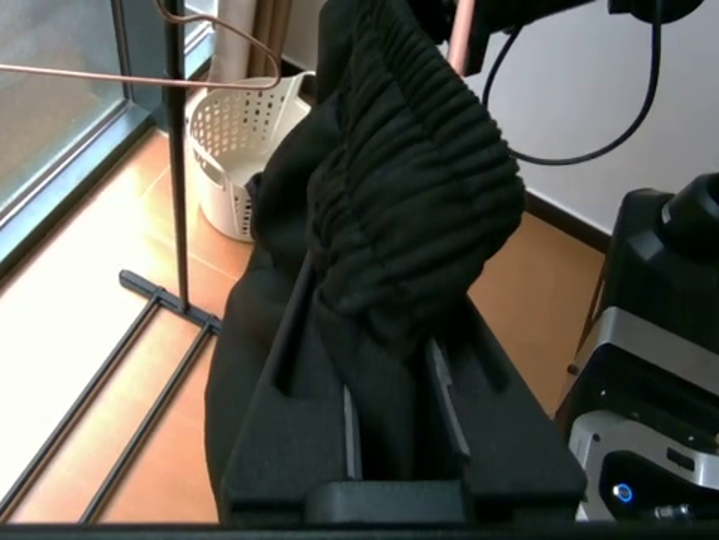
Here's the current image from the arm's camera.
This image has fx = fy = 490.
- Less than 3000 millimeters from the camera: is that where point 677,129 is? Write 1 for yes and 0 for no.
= 1
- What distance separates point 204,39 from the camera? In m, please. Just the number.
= 1.687
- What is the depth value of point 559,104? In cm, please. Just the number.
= 147.4
